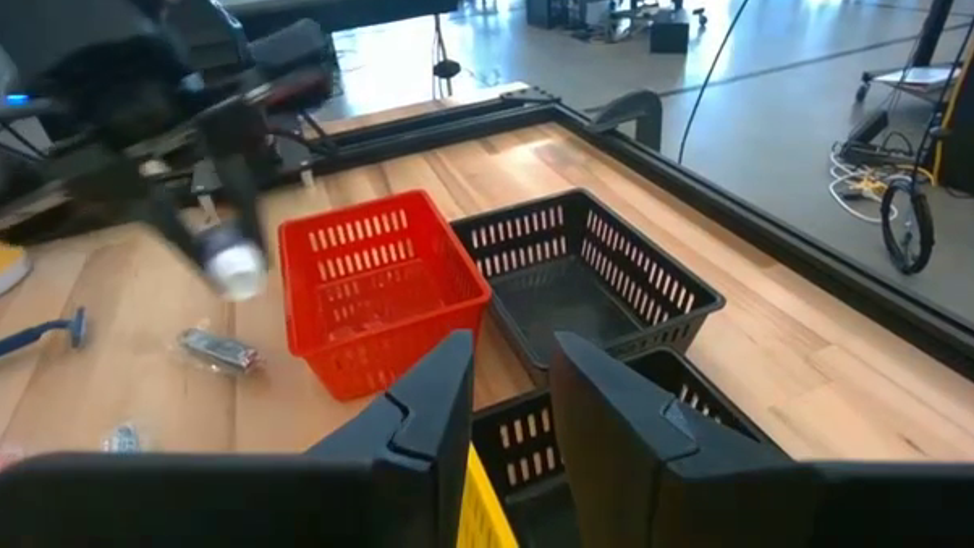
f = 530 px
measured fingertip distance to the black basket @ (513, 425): 14.3 centimeters
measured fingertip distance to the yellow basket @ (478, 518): 12.4 centimeters
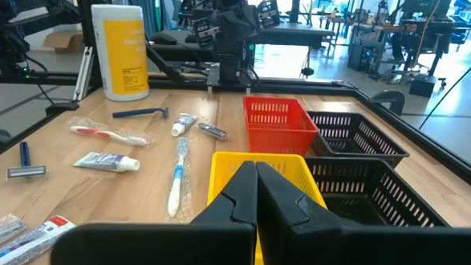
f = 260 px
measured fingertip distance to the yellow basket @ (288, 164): 23.1 centimeters
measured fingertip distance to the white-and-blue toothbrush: 24.4 centimeters
